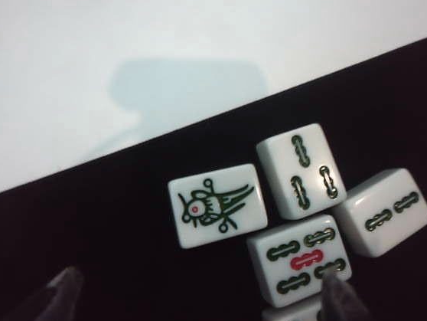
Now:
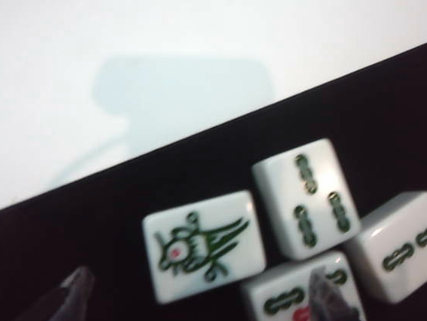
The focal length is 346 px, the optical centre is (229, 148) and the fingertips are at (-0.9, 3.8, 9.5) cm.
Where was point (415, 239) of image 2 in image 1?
[393, 206]
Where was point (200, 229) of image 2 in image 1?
[214, 192]
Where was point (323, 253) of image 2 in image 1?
[315, 214]
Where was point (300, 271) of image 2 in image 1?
[295, 228]
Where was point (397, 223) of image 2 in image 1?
[378, 193]
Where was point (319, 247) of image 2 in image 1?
[312, 210]
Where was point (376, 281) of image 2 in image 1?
[359, 239]
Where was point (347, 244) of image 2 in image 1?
[335, 208]
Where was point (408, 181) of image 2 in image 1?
[388, 161]
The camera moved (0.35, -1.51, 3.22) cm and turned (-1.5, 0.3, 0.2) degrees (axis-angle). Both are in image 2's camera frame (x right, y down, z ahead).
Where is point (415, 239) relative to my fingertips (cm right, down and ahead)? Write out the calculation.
In image 1: (393, 206)
Lens distortion: small
With the camera's turn undone = (393, 206) rotated by (1.5, -0.3, -0.2) degrees = (390, 196)
Parallax in y = 196 - 239 = -43 px
Pixels from centre = 196 - 148 = 48 px
Depth = (focal length * move down - pixels from centre * move ahead) / parallax = (346 * (-1.51) - 48 * 3.22) / (-43) = (-522.46 - 154.56) / (-43) = -677.02 / (-43) = 15.7 cm
Right of the camera = (x - centre x) * depth / focal length = (415 - 229) * 15.7 / 346 = 8.4 cm
Down from the camera = (y - centre y) * depth / focal length = (239 - 148) * 15.7 / 346 = 4.1 cm
From the fingertips = (right, down, depth) - fingertips = (8.4, 4.1, 15.7) - (-0.9, 3.8, 9.5) = (9.3, 0.3, 6.2) cm
Between the fingers? no
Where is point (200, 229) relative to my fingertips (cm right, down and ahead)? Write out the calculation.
In image 1: (214, 192)
Lens distortion: small
With the camera's turn undone = (214, 192) rotated by (1.5, -0.3, -0.2) degrees = (212, 183)
Parallax in y = 183 - 229 = -46 px
Pixels from centre = 183 - 148 = 35 px
Depth = (focal length * move down - pixels from centre * move ahead) / parallax = (346 * (-1.51) - 35 * 3.22) / (-46) = (-522.46 - 112.7) / (-46) = -635.16 / (-46) = 13.8 cm
Right of the camera = (x - centre x) * depth / focal length = (200 - 229) * 13.8 / 346 = -1.2 cm
Down from the camera = (y - centre y) * depth / focal length = (229 - 148) * 13.8 / 346 = 3.2 cm
From the fingertips = (right, down, depth) - fingertips = (-1.2, 3.2, 13.8) - (-0.9, 3.8, 9.5) = (-0.3, -0.6, 4.3) cm
Between the fingers? no
